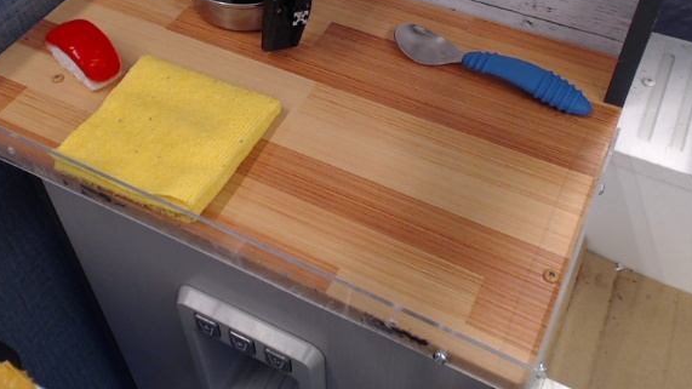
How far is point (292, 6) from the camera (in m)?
0.47
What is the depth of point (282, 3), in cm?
46.7
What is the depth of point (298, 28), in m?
0.50
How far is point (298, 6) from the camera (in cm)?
46.6
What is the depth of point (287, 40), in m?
0.50
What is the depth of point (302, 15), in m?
0.47
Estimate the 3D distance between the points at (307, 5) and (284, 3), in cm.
1.8
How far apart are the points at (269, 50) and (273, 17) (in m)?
0.03
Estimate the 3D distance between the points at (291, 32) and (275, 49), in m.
0.02
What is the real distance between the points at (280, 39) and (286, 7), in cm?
3.5
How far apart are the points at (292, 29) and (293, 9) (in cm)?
3.5
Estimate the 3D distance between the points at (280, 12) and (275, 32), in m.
0.02
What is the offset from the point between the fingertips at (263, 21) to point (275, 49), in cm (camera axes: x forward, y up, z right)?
-2.3, -2.1, 1.0
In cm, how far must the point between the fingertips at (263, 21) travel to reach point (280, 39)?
3.4
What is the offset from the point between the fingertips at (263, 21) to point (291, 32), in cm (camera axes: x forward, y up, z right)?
-2.7, -1.0, 2.1
